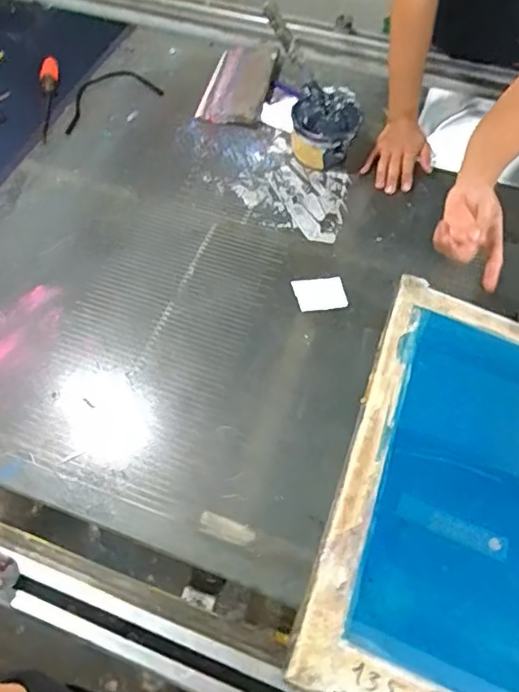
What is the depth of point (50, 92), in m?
1.133
